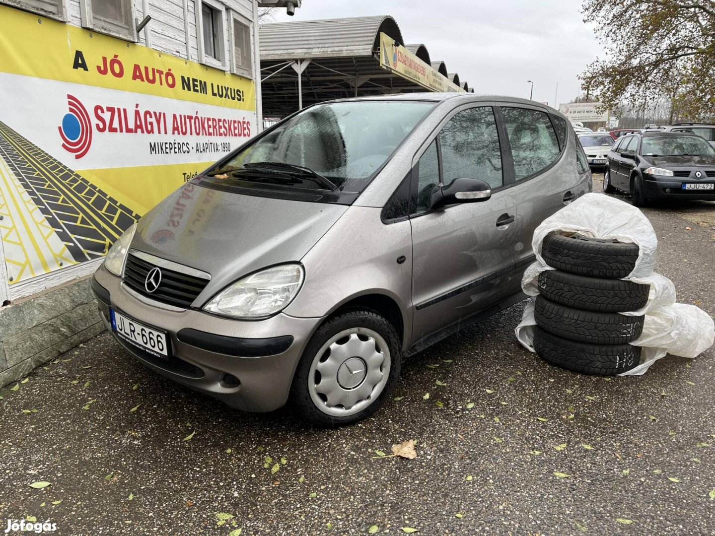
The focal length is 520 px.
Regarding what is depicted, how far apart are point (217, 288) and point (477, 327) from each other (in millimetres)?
2541

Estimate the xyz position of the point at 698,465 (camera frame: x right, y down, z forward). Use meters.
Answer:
(1.69, 0.98, 2.56)

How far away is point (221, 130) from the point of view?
6.16 m

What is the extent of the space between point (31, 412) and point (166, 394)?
0.75 meters

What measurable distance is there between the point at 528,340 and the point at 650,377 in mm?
825

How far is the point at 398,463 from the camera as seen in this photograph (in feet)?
8.44

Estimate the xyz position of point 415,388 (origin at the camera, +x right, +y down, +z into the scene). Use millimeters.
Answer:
(371, 768, 3295)

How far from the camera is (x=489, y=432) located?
9.29ft

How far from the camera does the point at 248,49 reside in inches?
266

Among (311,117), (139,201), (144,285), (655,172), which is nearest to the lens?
(144,285)

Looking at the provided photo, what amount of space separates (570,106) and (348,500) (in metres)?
85.6

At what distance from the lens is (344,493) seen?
93.4 inches

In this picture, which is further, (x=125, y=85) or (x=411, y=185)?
(x=125, y=85)

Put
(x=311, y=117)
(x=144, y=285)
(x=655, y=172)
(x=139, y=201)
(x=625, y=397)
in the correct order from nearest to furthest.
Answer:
(x=144, y=285) → (x=625, y=397) → (x=311, y=117) → (x=139, y=201) → (x=655, y=172)

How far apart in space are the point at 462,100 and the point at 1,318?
330 centimetres

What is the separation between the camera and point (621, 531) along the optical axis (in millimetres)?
2141

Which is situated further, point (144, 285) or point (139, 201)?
point (139, 201)

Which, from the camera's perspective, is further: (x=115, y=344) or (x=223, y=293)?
(x=115, y=344)

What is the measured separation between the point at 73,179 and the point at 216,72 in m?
2.59

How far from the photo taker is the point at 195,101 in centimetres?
555

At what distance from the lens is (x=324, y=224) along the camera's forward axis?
2.65 meters

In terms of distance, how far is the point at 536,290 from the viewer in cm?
371

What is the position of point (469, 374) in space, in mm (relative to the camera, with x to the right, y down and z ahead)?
(755, 718, 3498)
